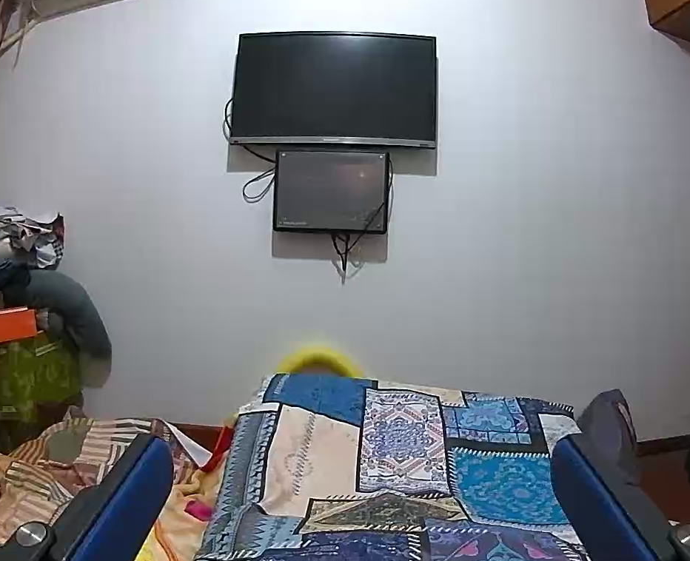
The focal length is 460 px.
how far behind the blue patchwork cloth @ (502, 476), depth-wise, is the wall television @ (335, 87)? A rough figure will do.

0.7 m

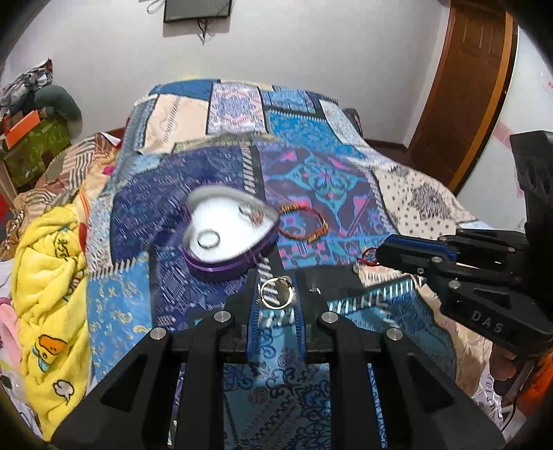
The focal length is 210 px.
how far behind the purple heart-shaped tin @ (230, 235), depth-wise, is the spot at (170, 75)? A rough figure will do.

0.8 m

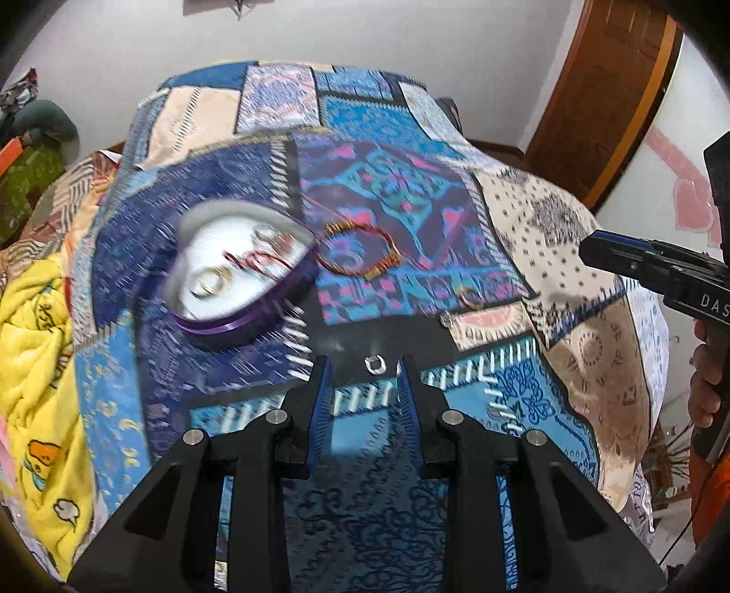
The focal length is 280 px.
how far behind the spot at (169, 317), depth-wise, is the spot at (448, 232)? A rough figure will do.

0.1 m

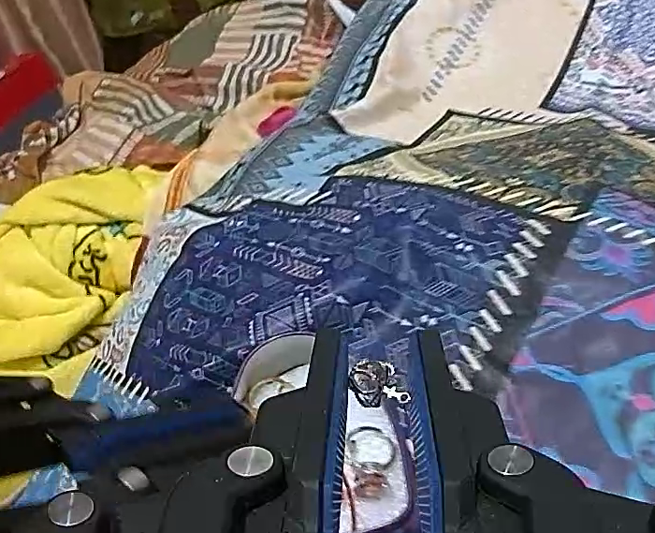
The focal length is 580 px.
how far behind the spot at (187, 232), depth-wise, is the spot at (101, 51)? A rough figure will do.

1.3 m

